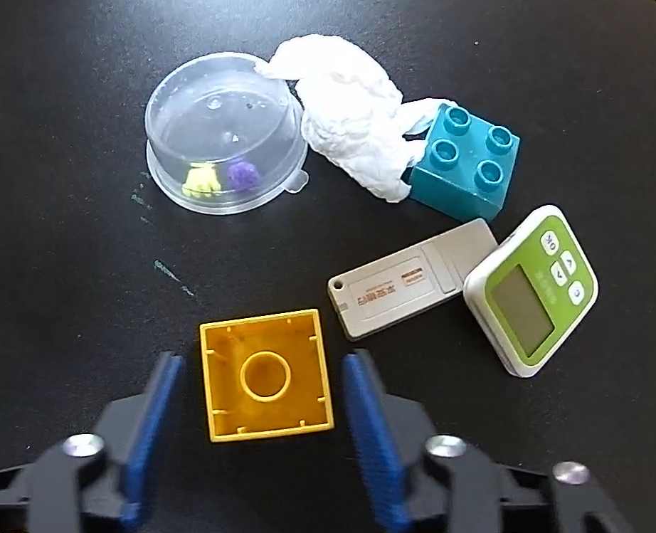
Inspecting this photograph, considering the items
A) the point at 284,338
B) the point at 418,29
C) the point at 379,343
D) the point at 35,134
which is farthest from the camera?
the point at 418,29

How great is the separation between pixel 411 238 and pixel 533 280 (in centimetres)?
4.3

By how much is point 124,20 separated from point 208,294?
15.9cm

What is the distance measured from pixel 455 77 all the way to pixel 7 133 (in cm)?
20.8

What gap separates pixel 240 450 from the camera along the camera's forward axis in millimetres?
122

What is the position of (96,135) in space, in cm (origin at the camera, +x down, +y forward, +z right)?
(-5.5, 15.8, -9.5)

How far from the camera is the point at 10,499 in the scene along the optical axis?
5.6 centimetres

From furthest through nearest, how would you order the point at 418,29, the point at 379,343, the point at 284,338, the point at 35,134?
the point at 418,29 > the point at 35,134 > the point at 379,343 > the point at 284,338

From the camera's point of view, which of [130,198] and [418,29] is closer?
[130,198]

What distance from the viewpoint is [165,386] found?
0.322 ft

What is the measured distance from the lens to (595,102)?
17.1cm

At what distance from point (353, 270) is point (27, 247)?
12.4cm

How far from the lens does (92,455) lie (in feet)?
0.222

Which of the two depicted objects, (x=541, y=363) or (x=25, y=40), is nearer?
(x=541, y=363)

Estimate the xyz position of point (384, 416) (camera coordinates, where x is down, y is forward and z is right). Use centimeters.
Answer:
(3.2, 9.0, 1.3)

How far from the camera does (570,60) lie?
0.179m

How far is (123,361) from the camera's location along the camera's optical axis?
0.423 feet

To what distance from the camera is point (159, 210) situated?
14.7 centimetres

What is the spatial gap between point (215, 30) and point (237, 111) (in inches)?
3.09

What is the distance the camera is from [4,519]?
0.053m

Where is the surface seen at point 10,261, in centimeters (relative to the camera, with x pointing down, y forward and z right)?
(-0.1, 13.9, -12.3)

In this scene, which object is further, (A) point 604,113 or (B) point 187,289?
(A) point 604,113
